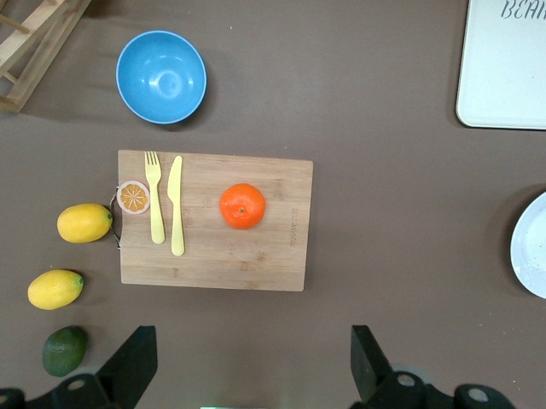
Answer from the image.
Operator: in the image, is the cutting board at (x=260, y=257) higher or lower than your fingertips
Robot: higher
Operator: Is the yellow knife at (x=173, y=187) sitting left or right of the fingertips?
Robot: left
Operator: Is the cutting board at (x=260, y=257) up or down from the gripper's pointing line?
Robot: down
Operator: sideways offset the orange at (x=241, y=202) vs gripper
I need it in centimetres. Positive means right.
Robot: -4.3
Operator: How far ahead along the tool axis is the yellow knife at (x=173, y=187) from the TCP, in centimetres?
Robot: 40.4
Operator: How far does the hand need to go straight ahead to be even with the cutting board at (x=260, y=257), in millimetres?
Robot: 425
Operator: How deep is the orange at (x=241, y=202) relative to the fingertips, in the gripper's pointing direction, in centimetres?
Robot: 35.9
